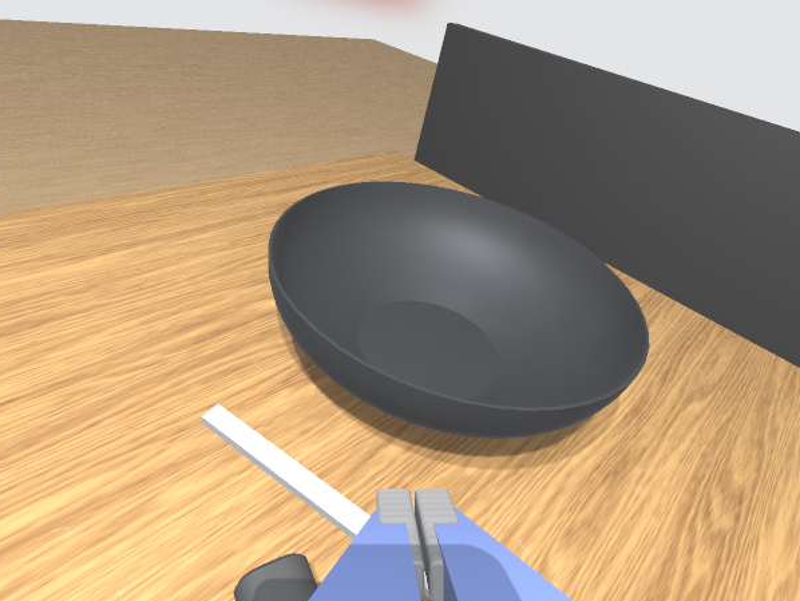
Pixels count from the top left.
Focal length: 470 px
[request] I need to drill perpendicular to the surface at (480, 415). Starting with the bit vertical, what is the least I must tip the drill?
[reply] Roughly 86°
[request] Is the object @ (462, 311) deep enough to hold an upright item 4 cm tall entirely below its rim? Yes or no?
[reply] Yes
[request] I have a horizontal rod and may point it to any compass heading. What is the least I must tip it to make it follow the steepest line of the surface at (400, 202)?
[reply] Roughly 76°
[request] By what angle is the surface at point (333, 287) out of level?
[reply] Roughly 33°
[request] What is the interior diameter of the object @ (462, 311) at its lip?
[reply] Roughly 23 cm
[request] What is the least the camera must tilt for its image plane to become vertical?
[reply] Roughly 35°
